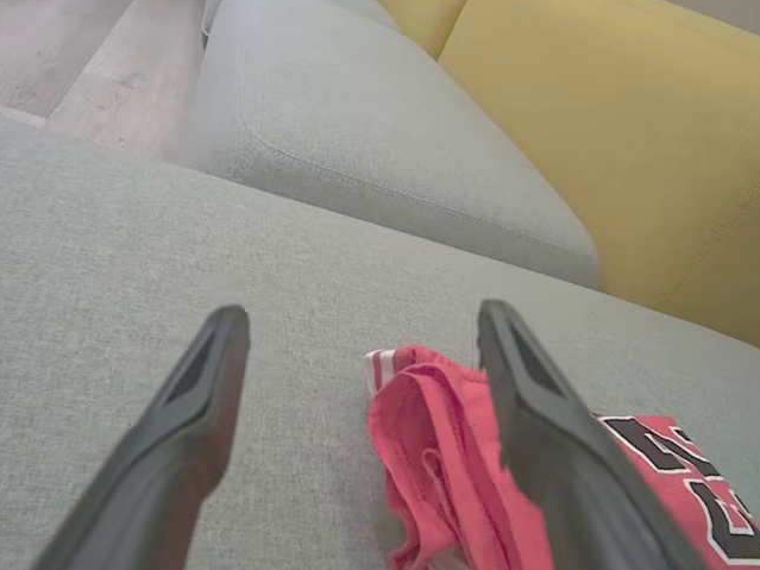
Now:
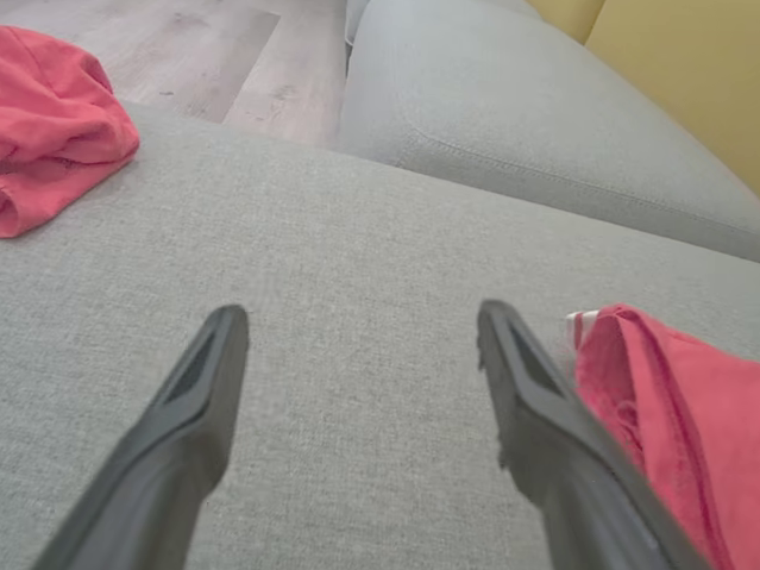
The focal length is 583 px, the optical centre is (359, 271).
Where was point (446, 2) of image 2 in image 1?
[303, 4]
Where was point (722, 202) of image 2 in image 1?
[546, 221]
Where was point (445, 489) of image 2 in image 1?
[210, 563]
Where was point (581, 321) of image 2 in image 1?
[379, 361]
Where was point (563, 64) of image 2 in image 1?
[412, 78]
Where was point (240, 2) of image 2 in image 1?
out of view
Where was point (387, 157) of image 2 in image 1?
[224, 163]
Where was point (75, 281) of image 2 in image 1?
out of view
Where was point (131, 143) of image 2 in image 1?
out of view
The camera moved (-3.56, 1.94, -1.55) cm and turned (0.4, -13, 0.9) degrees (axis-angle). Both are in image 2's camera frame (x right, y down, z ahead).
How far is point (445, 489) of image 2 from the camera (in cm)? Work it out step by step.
Same point in image 1: (210, 563)
Lens distortion: small
With the camera's turn undone = (210, 563) rotated by (-0.4, 13, -0.9) degrees = (350, 560)
Shift in x = 350 - 445 = -95 px
Pixels from centre = 350 - 359 = -9 px
Depth = (focal length * move right - pixels from centre * move ahead) / shift = (583 * (-3.56) - (-9) * (-1.55)) / (-95) = (-2075.48 - 13.95) / (-95) = -2089.43 / (-95) = 22.0 cm
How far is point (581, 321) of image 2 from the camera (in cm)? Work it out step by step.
Same point in image 1: (379, 361)
Lens distortion: small
With the camera's turn undone = (379, 361) rotated by (-0.4, 13, -0.9) degrees = (516, 367)
Shift in x = 516 - 581 = -65 px
Pixels from centre = 516 - 359 = 157 px
Depth = (focal length * move right - pixels from centre * move ahead) / shift = (583 * (-3.56) - 157 * (-1.55)) / (-65) = (-2075.48 - (-243.35)) / (-65) = -1832.13 / (-65) = 28.2 cm
